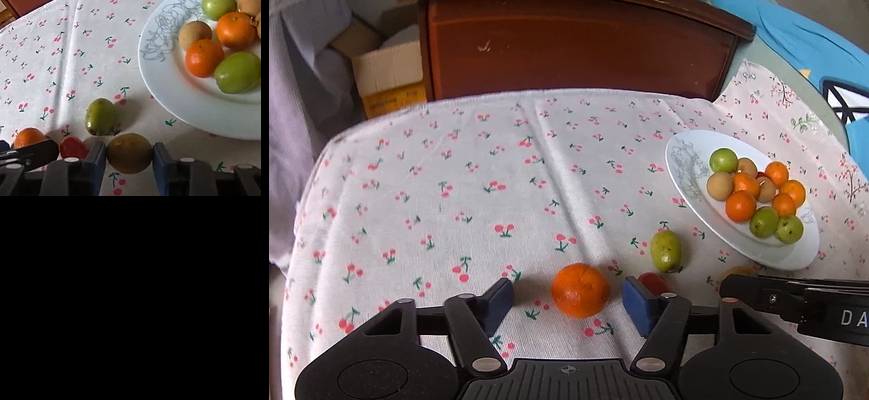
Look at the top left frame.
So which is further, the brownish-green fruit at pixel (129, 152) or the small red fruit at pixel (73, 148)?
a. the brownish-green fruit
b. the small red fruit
b. the small red fruit
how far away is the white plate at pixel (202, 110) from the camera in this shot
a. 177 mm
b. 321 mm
a. 177 mm
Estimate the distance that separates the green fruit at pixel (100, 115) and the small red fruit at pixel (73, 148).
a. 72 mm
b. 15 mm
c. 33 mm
c. 33 mm
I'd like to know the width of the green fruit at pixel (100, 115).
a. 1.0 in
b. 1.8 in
a. 1.0 in
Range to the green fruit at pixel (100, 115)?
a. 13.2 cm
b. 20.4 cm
b. 20.4 cm
